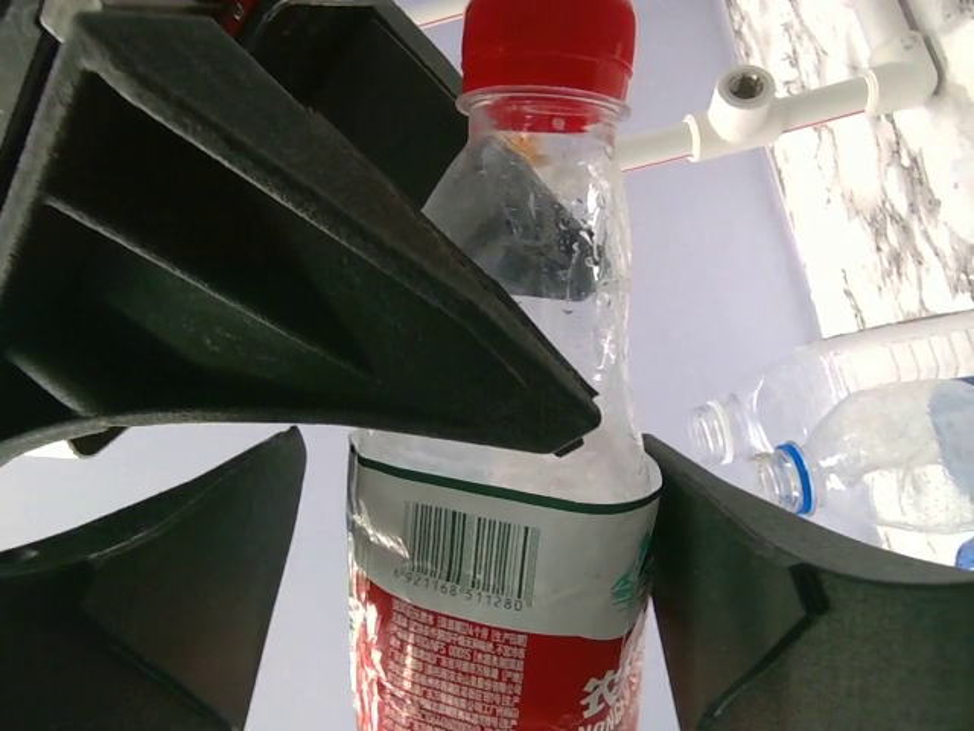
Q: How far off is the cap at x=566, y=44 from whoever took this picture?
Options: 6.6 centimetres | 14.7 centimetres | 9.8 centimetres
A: 9.8 centimetres
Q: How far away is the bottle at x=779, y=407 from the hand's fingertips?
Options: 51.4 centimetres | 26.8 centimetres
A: 26.8 centimetres
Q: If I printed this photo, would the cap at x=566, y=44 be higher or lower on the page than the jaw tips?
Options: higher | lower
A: higher
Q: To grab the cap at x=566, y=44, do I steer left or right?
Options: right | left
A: right
